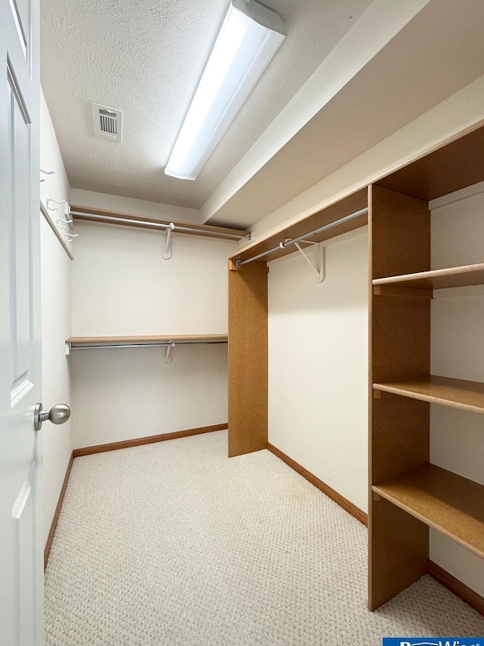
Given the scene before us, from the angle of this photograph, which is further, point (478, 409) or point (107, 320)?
point (107, 320)

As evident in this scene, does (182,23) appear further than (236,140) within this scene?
No

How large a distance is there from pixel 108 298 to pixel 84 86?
1656 mm

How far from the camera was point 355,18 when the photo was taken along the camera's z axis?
1167 mm

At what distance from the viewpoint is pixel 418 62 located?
112cm

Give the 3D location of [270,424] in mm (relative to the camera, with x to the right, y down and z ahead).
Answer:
(272, 968, 2753)

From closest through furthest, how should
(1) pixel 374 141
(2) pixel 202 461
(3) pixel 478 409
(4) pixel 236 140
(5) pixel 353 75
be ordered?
(3) pixel 478 409 → (5) pixel 353 75 → (1) pixel 374 141 → (4) pixel 236 140 → (2) pixel 202 461

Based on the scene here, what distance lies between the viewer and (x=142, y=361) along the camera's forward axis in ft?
9.53

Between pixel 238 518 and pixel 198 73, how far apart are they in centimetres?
247

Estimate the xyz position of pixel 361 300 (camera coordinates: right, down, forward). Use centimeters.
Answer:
(73, -14, 178)

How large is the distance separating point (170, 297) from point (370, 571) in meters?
2.56

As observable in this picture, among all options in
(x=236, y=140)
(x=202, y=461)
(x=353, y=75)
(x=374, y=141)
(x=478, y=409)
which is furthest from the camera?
(x=202, y=461)

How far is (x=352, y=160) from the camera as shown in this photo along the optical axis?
5.87 feet

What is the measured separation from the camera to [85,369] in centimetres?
269

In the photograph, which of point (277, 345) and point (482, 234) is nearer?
point (482, 234)

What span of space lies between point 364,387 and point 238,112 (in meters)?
1.75

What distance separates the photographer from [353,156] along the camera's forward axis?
1.75 metres

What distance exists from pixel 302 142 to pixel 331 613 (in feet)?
7.42

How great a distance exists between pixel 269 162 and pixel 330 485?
86.1 inches

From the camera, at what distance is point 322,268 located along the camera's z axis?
209 centimetres

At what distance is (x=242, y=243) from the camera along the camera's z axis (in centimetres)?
323

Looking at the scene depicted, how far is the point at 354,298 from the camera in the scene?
72.3 inches

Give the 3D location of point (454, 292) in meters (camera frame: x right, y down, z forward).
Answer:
(0.95, -0.13, 1.30)
